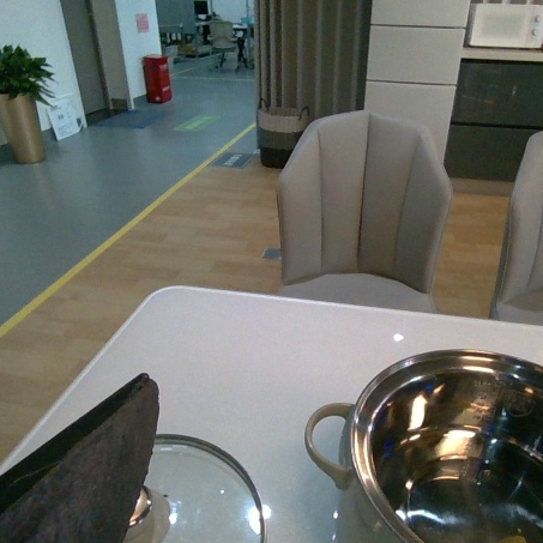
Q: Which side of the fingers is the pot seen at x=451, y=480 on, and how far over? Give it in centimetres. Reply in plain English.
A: The off-center distance of the pot seen at x=451, y=480 from the gripper centerline is 12.9 centimetres right.
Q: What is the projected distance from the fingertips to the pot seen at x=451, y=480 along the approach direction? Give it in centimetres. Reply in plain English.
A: The forward offset of the pot seen at x=451, y=480 from the gripper's fingertips along the gripper's pointing direction is 23.0 centimetres.
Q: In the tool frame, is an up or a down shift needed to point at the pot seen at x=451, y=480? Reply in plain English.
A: In the gripper's frame, the vertical direction toward the pot seen at x=451, y=480 is down.
